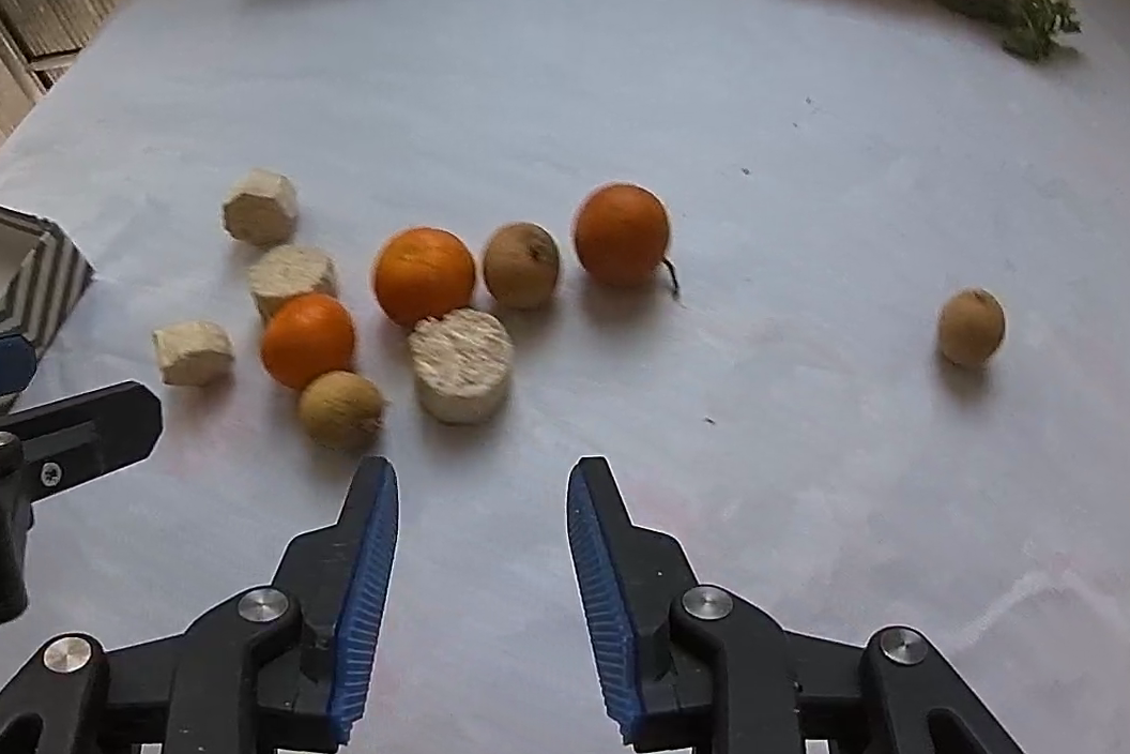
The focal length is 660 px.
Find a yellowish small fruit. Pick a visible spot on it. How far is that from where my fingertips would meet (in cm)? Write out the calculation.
Where the fingertips would meet: at (477, 493), depth ≈ 12.9 cm
Yellowish small fruit: at (344, 404), depth ≈ 18.6 cm
Ahead = object depth - fingertip depth = 18.6 - 12.9 = 5.7 cm
Right of the fingertips ≈ -3.8 cm
Down from the fingertips ≈ -1.0 cm
Straight-line distance = sqrt(ahead^2 + right^2 + down^2) = sqrt(5.7^2 + (-3.8)^2 + (-1.0)^2) = 6.9 cm
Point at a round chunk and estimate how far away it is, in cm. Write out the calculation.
Position in the image: (462, 356)
Edge pixels: (455, 310), (474, 423)
Apparent span = sqrt((474 - 455)^2 + (423 - 310)^2) = 115 px
Physical span ≈ 3.4 cm
Depth = focal length * physical span / apparent span = 660 * 3.4 / 115 = 19.5 cm
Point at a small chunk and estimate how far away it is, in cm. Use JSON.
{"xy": [195, 351], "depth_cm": 20.6}
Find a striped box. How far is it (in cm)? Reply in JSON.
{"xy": [51, 279], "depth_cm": 24.6}
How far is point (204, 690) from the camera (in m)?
0.061
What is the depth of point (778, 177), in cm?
22.7
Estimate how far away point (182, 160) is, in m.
0.303
